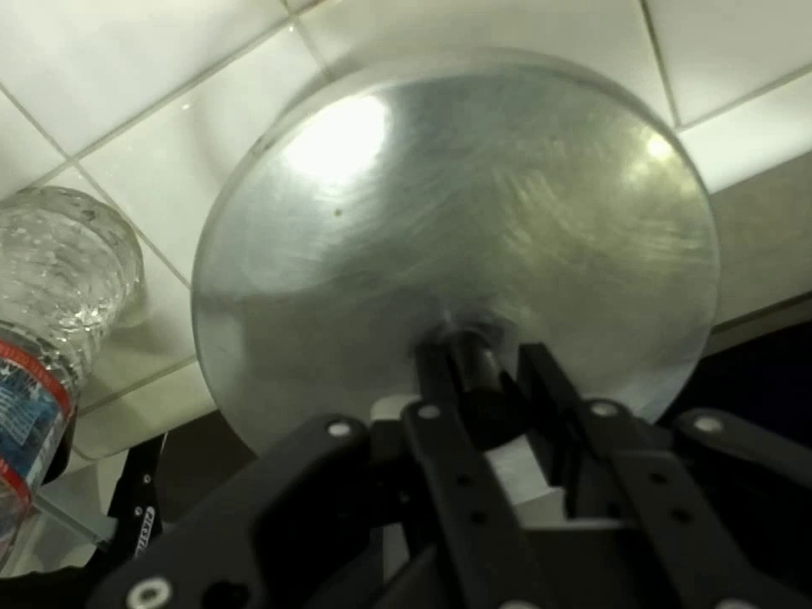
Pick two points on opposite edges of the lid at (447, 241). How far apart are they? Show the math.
True size ~ 13.6 cm
Edges: (195, 262), (713, 220)
Size in the image = sqrt((713 - 195)**2 + (262 - 220)**2) = 520 px
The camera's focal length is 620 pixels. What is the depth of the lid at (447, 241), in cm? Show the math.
Depth = focal length * true size / size in the image = 620 * 13.6 / 520 = 16.2 cm
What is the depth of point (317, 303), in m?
0.169
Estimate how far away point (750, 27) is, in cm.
22.3
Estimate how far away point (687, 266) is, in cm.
16.6
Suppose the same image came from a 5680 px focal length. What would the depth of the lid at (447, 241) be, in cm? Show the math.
Depth = focal length * true size / size in the image = 5680 * 13.6 / 520 = 148.6 cm
